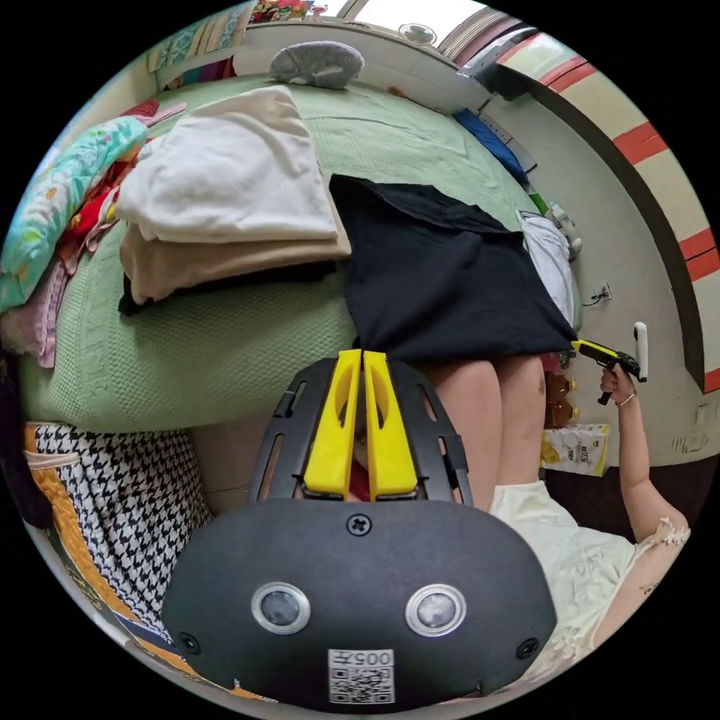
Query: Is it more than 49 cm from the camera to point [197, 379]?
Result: no
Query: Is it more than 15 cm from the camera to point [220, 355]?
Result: yes
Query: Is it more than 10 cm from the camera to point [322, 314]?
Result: yes
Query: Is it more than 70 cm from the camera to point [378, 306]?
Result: no
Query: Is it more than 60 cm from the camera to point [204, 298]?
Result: no
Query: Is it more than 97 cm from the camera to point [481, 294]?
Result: no
